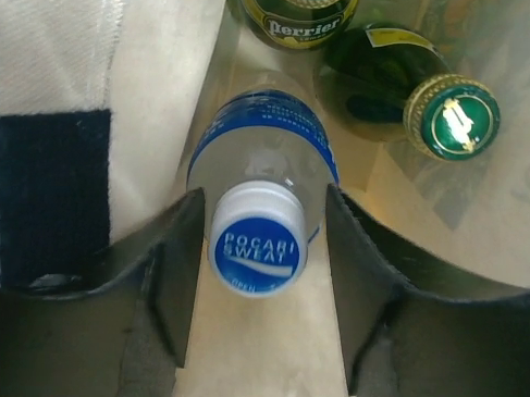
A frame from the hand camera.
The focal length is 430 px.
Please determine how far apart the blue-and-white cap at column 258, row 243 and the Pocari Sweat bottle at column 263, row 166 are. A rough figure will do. ~3 cm
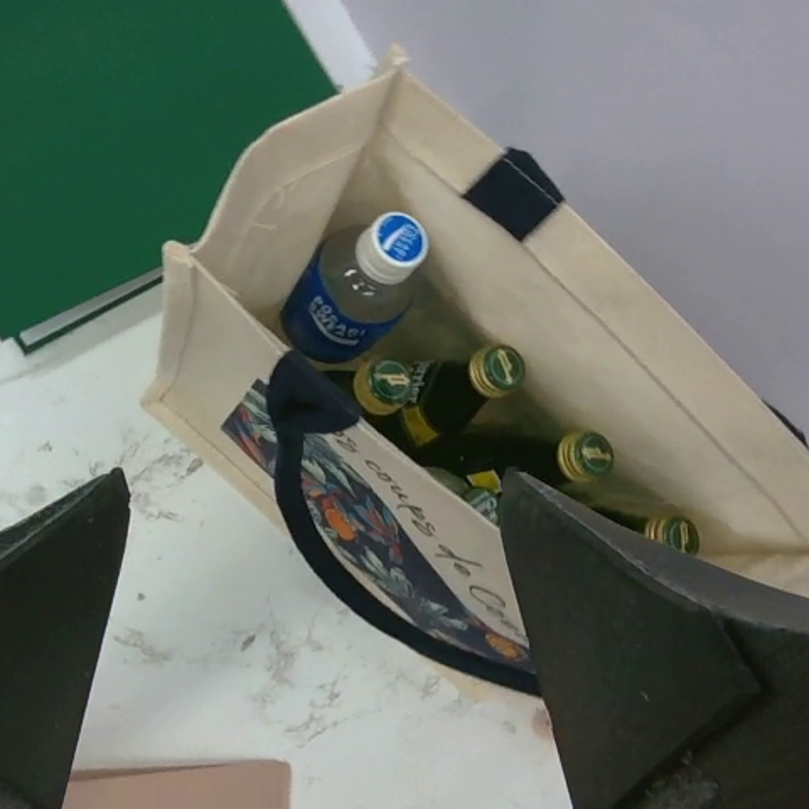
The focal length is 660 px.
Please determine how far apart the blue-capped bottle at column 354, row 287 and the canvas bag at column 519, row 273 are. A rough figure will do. ~8 cm
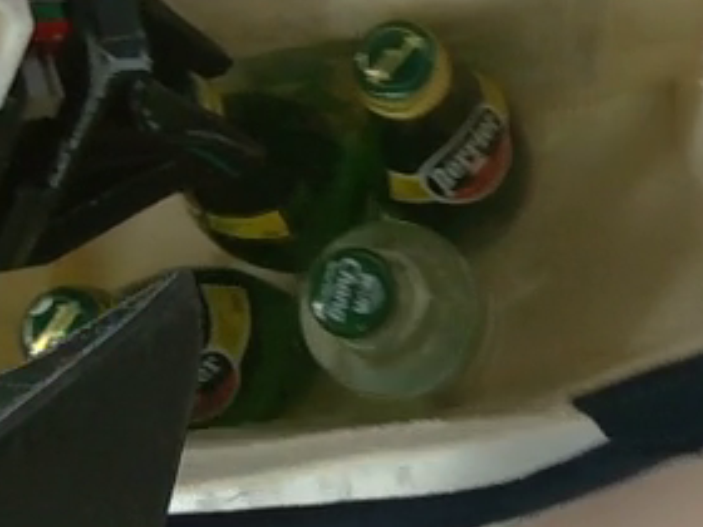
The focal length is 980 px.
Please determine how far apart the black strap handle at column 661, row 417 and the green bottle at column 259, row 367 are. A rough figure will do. ~21 cm
